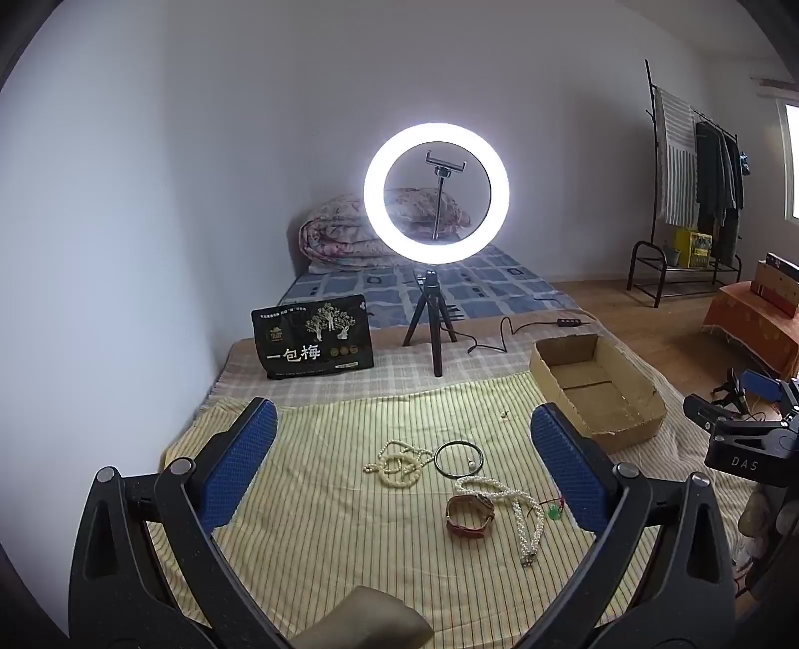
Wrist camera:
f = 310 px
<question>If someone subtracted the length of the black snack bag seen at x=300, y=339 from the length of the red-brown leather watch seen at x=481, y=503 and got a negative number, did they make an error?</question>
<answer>no</answer>
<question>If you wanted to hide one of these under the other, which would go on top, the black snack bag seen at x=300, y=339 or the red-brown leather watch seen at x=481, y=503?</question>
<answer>the black snack bag</answer>
